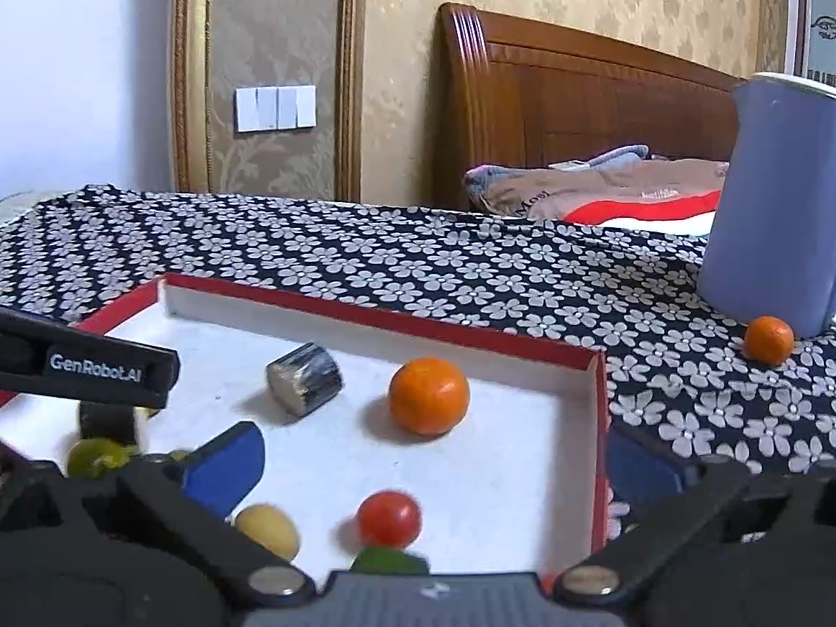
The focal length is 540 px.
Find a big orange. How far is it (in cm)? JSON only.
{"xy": [427, 387], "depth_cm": 27.4}
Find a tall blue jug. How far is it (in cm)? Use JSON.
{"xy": [778, 252], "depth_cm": 41.1}
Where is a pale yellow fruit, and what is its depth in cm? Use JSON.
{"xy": [259, 520], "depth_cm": 19.7}
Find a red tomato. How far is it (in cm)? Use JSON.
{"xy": [387, 514], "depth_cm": 20.7}
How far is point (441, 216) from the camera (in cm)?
65.1
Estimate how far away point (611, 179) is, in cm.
131.2
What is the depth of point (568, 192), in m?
1.13
